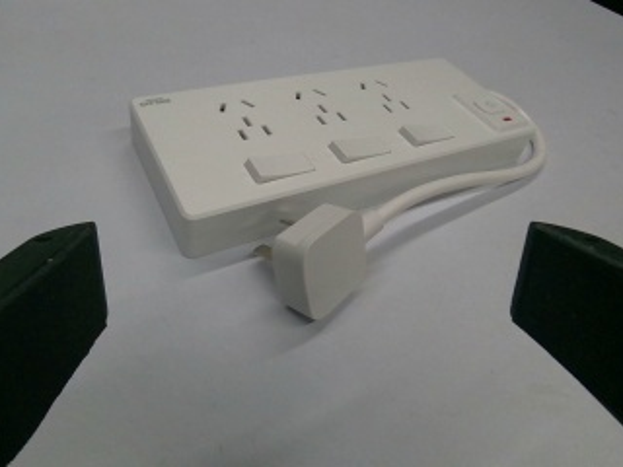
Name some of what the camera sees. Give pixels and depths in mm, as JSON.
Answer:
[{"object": "strip", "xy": [316, 137], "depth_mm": 209}, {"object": "plug", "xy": [316, 259], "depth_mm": 152}]

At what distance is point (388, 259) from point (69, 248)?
147 millimetres

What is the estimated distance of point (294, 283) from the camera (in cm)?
15.4

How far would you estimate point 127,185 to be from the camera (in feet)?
0.646

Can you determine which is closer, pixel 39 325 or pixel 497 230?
pixel 39 325

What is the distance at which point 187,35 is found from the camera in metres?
0.302

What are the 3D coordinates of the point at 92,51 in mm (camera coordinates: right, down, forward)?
(-144, -120, 267)

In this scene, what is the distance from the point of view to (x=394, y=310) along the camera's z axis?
0.181 meters

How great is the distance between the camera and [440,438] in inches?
5.91

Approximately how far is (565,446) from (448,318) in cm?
5.9

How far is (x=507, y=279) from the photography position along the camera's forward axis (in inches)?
8.06

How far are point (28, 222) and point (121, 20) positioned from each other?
0.658 ft

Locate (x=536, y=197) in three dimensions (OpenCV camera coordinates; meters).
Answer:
(0.127, -0.020, 0.249)

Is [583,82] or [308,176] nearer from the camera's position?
[308,176]

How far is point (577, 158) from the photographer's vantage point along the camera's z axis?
0.941ft

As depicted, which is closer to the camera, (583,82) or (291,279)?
(291,279)

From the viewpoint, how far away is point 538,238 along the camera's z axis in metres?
0.088

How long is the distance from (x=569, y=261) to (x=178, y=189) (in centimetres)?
13.7
